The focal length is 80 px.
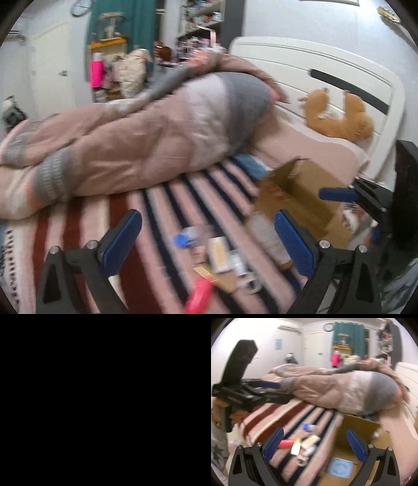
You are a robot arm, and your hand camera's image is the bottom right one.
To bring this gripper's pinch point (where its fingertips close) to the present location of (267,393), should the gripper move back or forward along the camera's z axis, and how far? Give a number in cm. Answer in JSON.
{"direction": "back", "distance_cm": 2.6}

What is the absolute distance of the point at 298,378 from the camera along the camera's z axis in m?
0.538

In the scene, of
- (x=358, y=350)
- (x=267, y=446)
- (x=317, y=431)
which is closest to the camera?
(x=267, y=446)

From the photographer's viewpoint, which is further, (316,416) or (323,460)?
(316,416)

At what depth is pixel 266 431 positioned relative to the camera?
0.339 meters

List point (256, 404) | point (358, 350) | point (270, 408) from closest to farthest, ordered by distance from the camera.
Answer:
point (256, 404)
point (270, 408)
point (358, 350)

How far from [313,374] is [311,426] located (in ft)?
1.250

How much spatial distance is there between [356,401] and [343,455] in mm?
303

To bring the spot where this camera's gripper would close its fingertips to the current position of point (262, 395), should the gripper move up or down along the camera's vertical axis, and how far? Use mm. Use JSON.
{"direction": "up", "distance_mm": 52}

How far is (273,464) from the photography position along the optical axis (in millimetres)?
215

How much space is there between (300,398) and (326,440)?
0.400 metres

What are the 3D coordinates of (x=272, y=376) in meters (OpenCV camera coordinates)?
(-0.447, -0.318, 0.722)

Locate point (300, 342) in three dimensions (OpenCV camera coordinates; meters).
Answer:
(-0.571, -2.622, 2.474)

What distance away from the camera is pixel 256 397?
0.090 meters

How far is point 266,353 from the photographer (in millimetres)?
1597

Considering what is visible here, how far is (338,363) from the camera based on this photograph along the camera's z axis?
89.73 inches

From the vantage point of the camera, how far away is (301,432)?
1.190 ft

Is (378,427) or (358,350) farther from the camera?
(358,350)

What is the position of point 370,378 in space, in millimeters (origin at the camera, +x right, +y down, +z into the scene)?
(331, -164, 363)

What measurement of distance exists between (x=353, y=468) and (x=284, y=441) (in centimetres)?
29.6

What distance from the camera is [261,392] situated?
9.6cm

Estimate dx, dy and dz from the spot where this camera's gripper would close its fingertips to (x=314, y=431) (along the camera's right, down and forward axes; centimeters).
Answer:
(0.0, 8.6, 24.3)

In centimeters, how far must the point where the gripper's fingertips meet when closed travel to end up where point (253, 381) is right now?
17.3

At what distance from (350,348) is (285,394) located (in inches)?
111.20

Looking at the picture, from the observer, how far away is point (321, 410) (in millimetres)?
514

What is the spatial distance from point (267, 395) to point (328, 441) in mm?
311

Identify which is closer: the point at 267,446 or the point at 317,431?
the point at 267,446
